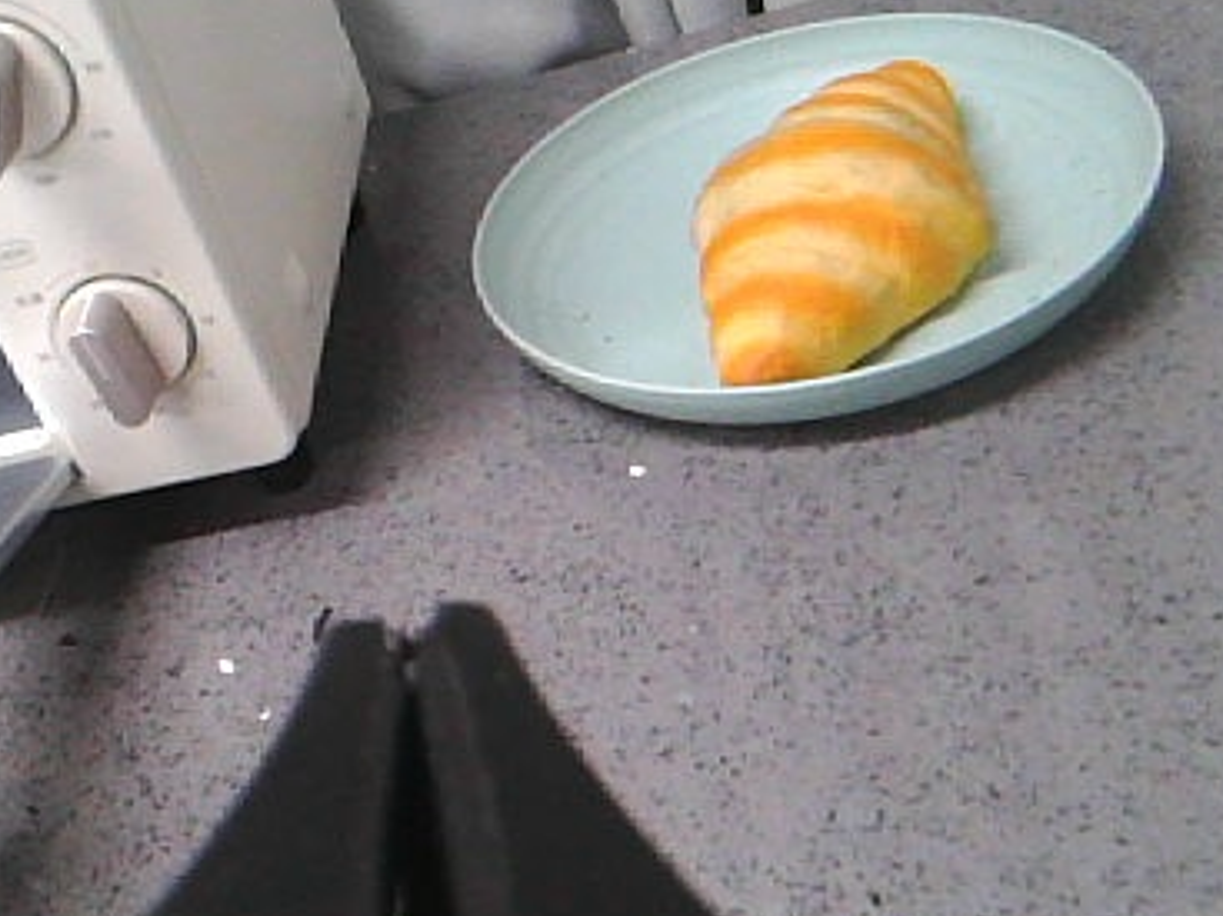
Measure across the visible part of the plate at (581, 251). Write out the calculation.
Physical size ≈ 19.7 cm
Edge pixels: (477, 289), (1160, 153)
Apparent size = √((1160 − 477)² + (289 − 153)²) = 696 px
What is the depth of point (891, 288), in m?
0.444
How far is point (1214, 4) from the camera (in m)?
0.555
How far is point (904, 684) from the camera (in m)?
0.366
